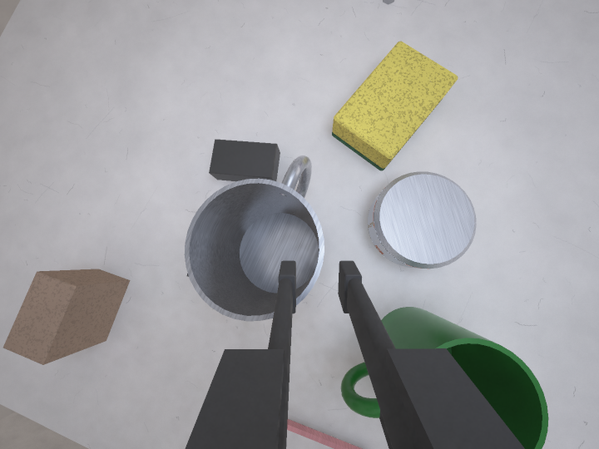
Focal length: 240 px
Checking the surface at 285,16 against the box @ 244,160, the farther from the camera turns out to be the surface at 285,16.
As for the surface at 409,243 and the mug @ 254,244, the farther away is the mug @ 254,244.
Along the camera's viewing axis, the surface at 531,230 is nine inches out.
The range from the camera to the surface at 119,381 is nine inches.
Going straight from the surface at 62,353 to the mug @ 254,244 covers seven inches.
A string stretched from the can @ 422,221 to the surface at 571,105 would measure eight inches.
